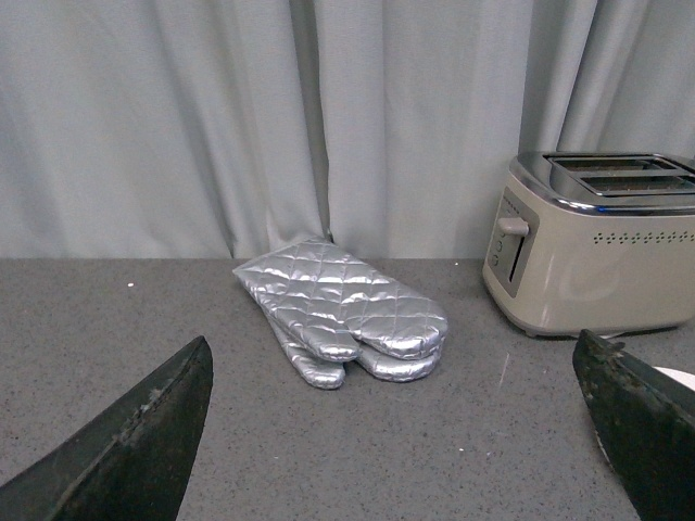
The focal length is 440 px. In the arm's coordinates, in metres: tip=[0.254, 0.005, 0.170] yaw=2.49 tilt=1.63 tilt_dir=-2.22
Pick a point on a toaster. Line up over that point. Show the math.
Toaster: at (592, 246)
Going straight down, the gripper lands: below the image
Gap right in the image ≈ 0.247 m
Gap up in the image ≈ 0.321 m
Image right, in the arm's axes = (cos(yaw), sin(yaw)) = (cos(2.49), sin(2.49)) = (-0.795, 0.606)
Image up, in the arm's axes = (-sin(yaw), cos(yaw)) = (-0.606, -0.795)
Move = gap right × image right + gap up × image up = 0.247 × (-0.795, 0.606) + 0.321 × (-0.606, -0.795) = (-0.391, -0.106) m
Target = tip + move = (0.254, 0.005) + (-0.391, -0.106) = (-0.137, -0.101) m
Length of the move = √((-0.391)² + (-0.106)²) = 0.405 m
Lined up to begin with (within 0.02 m)? 0.405 ≥ 0.02, so no
